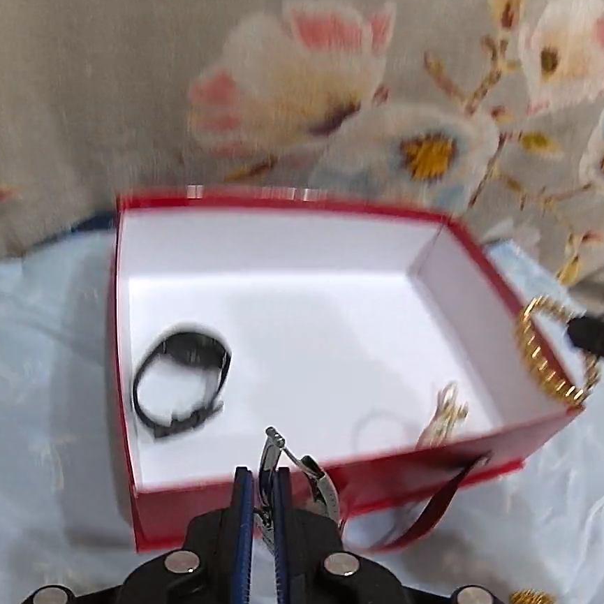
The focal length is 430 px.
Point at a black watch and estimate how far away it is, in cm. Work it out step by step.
Position in the image: (194, 350)
Endpoints: (169, 436), (189, 329)
Span in pixels = sqrt((189 - 169)^2 + (436 - 329)^2) = 109 px
Physical span ≈ 7.4 cm
Depth = focal length * physical span / span in pixels = 430 * 7.4 / 109 = 29.2 cm
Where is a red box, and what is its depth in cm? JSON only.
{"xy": [345, 312], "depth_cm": 40.2}
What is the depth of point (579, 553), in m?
0.267
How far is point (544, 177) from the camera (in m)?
0.430
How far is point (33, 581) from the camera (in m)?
0.204
